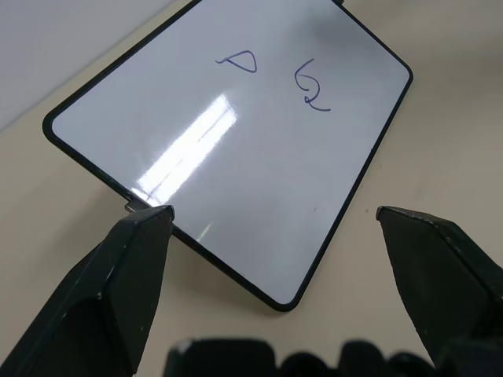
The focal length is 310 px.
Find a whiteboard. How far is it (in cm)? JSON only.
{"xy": [257, 140], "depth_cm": 23.3}
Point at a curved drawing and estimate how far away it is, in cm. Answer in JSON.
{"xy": [247, 51], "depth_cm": 25.3}
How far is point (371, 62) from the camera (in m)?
0.302
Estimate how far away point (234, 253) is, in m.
0.204
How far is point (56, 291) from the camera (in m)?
0.060
